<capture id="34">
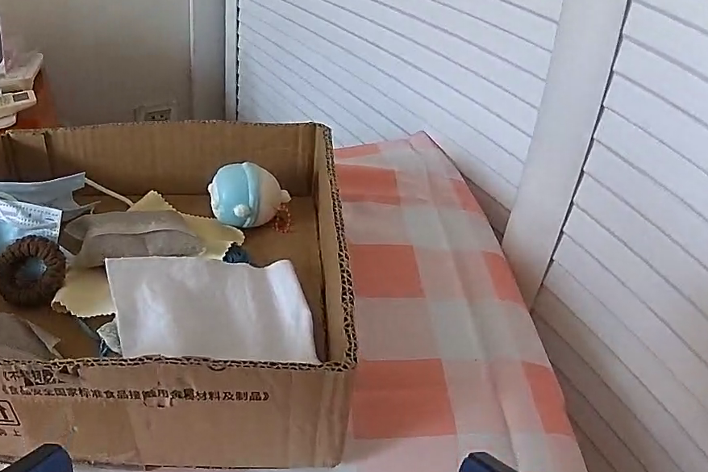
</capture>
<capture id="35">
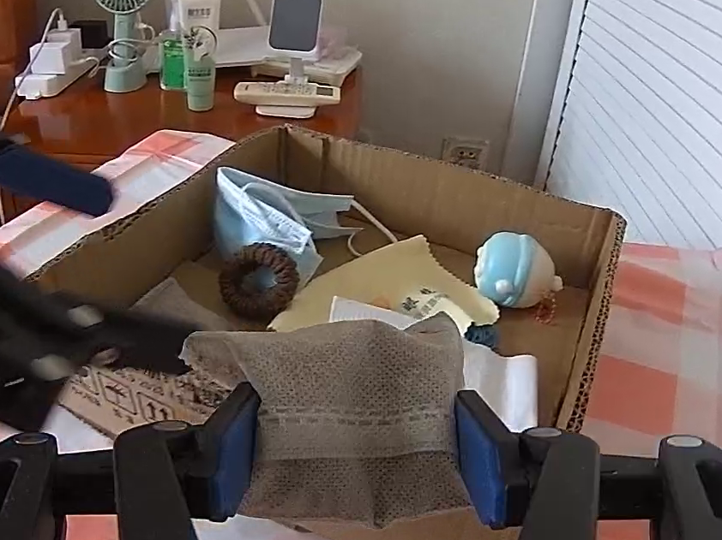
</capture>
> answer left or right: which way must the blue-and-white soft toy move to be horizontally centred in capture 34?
Right.
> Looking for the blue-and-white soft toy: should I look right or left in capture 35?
Right.
